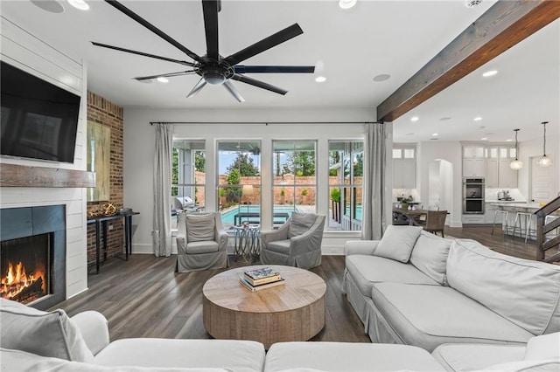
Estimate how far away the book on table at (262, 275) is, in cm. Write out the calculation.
Edge pixels: (244, 279), (279, 272)
Actual size ≈ 35.3 cm
Size in pixels = √((279 − 244)² + (279 − 272)²) = 36 px
Focal length ≈ 250 px
Distance = focal length × actual size / size in pixels = 250 × 35.3 / 36 = 245.1 cm
